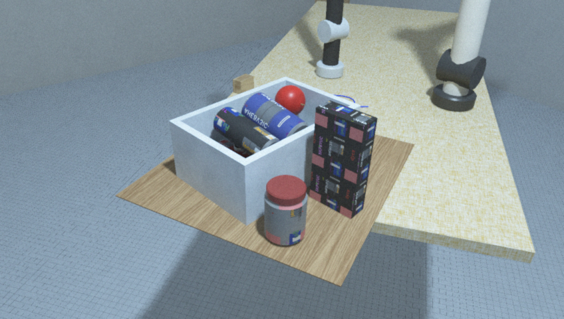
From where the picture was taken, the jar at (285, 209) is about 63cm away.
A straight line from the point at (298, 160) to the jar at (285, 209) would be 14cm long.
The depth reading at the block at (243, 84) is 114cm.
